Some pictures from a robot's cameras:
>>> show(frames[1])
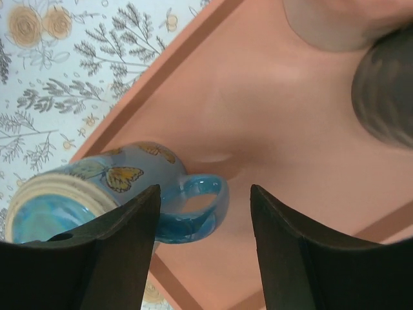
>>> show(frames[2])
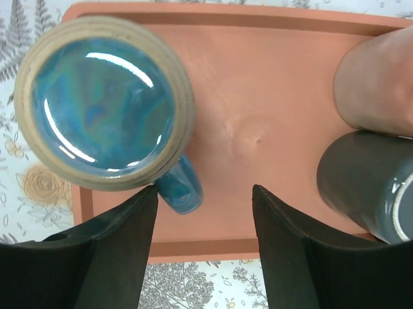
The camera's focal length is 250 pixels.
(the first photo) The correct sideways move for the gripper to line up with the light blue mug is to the left.
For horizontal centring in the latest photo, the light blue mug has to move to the right.
